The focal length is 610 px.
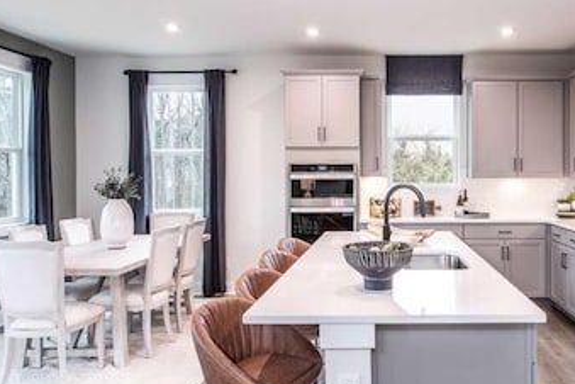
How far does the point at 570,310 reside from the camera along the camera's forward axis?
5275mm

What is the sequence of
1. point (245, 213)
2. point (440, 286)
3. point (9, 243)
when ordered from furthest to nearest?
point (245, 213) > point (9, 243) > point (440, 286)

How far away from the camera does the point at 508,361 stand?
201cm

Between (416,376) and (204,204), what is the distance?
16.7 feet

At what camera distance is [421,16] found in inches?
203

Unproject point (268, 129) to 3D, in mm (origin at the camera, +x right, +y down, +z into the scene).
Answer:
(-188, -683, 6943)

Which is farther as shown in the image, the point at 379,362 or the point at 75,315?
the point at 75,315

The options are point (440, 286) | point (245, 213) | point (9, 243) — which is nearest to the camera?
point (440, 286)

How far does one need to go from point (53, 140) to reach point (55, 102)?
1.32ft

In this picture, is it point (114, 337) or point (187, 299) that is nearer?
point (114, 337)

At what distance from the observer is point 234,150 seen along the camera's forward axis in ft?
22.9

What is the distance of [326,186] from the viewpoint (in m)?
6.32

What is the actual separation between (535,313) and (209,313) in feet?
3.88

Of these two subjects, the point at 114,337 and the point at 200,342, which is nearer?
the point at 200,342

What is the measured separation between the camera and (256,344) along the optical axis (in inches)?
101

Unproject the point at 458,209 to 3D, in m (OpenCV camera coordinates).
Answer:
(1.92, 0.20, 6.65)

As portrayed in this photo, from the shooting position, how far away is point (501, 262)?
6.03 metres

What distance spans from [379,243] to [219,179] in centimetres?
421

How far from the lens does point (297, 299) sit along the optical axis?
226 cm

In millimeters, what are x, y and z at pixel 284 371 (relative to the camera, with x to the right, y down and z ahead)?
(-10, 684, 2317)

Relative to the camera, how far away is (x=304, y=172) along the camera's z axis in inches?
250

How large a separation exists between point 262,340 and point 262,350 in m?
0.04

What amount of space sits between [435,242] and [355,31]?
2.36 m
